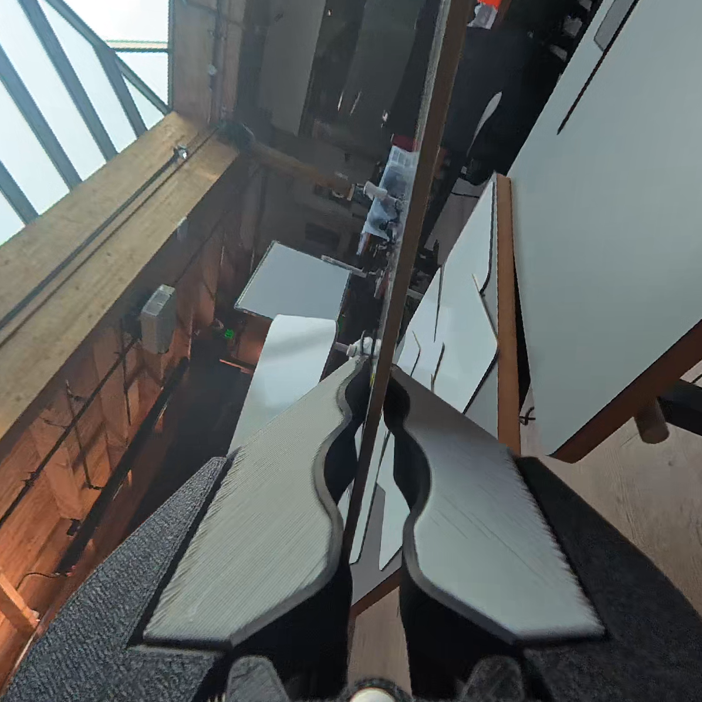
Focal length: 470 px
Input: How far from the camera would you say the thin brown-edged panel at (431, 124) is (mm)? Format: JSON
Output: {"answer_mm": 109}
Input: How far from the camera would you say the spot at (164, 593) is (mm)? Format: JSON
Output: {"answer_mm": 67}
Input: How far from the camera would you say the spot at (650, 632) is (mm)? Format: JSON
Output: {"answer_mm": 57}
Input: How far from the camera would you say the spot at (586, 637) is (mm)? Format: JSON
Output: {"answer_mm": 57}
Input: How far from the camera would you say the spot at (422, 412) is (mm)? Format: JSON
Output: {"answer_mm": 108}
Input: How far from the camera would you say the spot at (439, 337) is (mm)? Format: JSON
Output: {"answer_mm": 958}
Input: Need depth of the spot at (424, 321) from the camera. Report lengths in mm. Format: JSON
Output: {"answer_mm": 1170}
